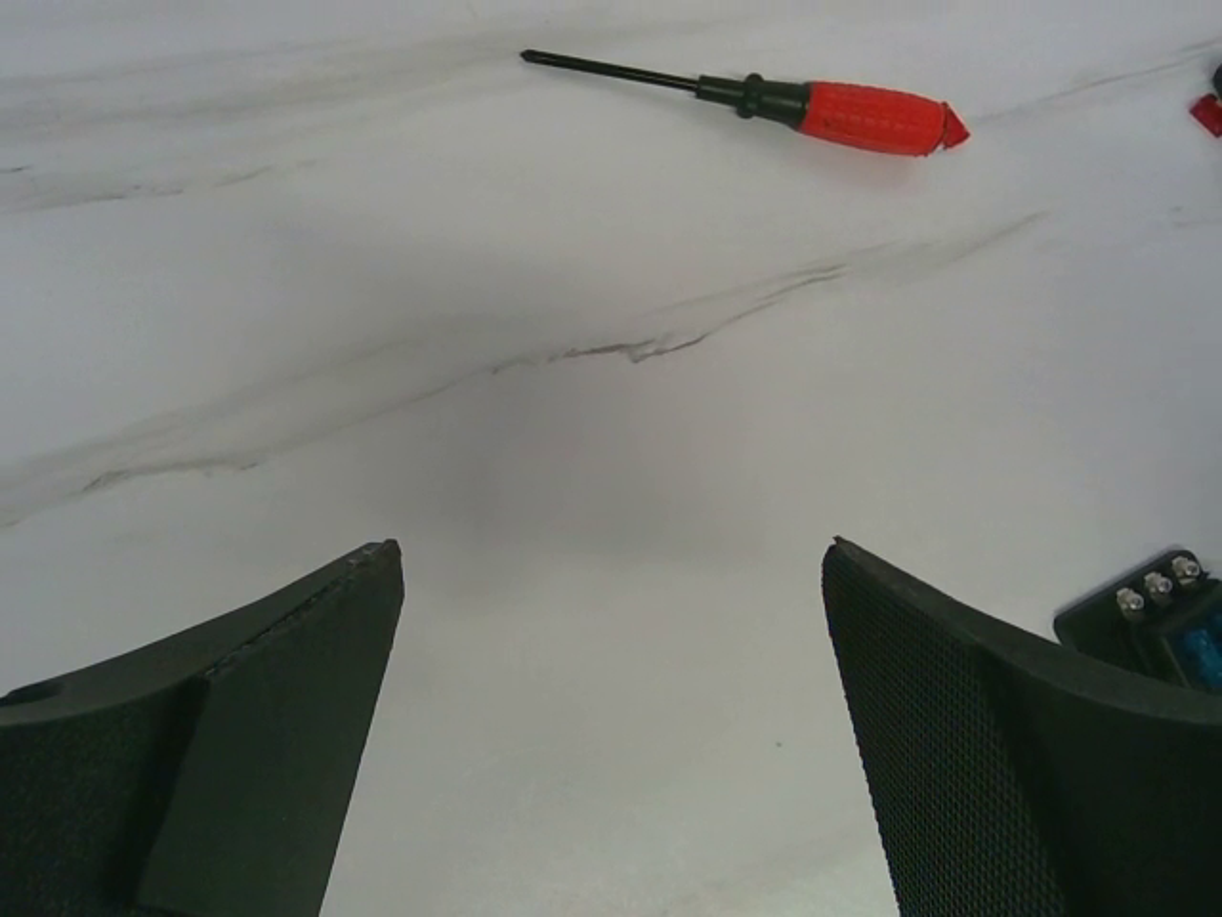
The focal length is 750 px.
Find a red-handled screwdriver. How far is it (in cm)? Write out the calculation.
Location: (854, 115)
Opposite edges: (526, 61), (969, 134)
Size in the image = √((969 − 526)² + (134 − 61)²) = 449 px
True size ≈ 18.5 cm
Depth = focal length × true size ÷ size in the image = 750 × 18.5 ÷ 449 = 30.9 cm
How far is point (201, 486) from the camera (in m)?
0.230
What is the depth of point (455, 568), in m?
0.239
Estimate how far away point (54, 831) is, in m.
0.062
